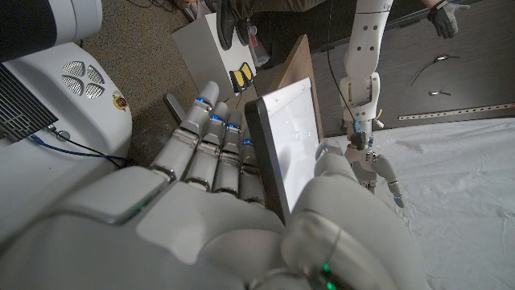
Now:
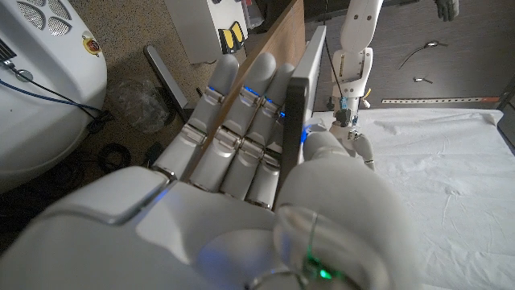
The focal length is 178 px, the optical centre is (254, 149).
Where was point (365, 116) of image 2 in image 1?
[385, 137]
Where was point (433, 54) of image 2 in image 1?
[445, 67]
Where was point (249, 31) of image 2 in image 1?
[256, 68]
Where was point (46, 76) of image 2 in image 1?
[81, 134]
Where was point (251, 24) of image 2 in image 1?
[258, 62]
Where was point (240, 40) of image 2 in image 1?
[249, 78]
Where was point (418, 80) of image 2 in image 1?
[433, 93]
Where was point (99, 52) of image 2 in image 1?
[126, 107]
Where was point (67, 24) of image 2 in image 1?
[101, 87]
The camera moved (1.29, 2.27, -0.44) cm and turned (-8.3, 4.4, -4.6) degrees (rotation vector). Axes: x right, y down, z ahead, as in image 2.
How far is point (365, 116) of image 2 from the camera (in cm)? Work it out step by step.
In image 1: (385, 137)
Lens distortion: small
Without the rotation = (385, 137) rotated by (8.3, -4.4, 4.6) degrees = (368, 122)
Parallax in y = 122 - 116 = 6 px, too small to triangulate
Depth by eye ≈ 111.2 cm
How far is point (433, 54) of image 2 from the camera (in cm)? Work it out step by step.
In image 1: (445, 67)
Lens distortion: small, but non-square pixels can throw off triangulation
Depth by eye ≈ 152.9 cm
